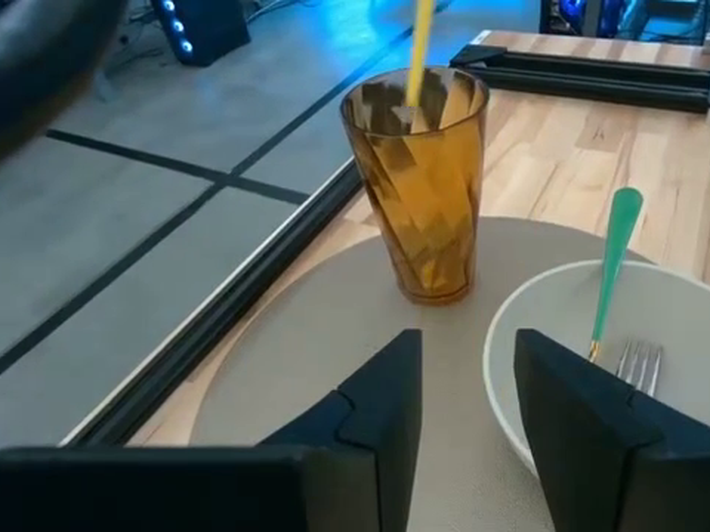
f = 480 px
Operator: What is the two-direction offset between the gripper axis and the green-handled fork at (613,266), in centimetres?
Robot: right 10.4 centimetres; down 4.3 centimetres
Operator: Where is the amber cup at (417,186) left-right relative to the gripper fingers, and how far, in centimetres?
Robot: left 1.7 centimetres
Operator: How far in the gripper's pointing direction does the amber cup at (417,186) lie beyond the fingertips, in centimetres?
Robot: 19.3 centimetres
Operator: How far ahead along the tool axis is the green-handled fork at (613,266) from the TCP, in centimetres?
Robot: 18.2 centimetres
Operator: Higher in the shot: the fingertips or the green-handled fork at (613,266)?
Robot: the green-handled fork at (613,266)
